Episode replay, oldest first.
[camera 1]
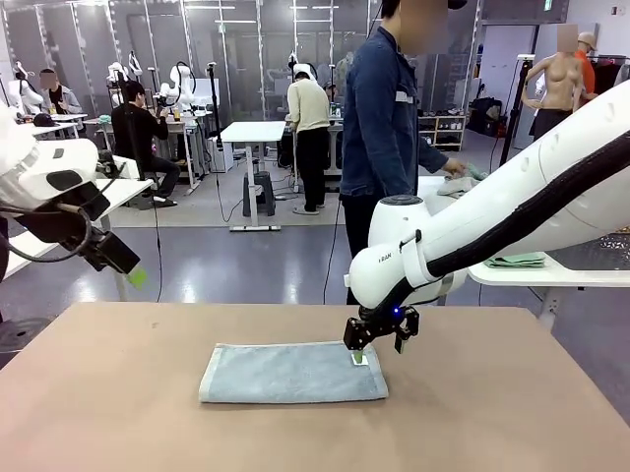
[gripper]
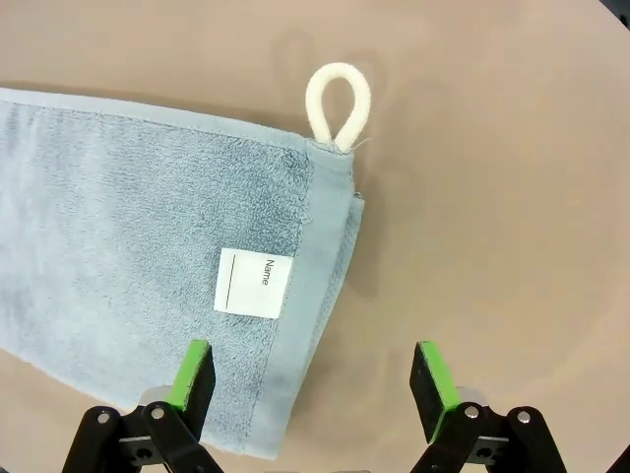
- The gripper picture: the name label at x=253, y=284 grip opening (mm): 33
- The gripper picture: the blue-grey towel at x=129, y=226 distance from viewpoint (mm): 157
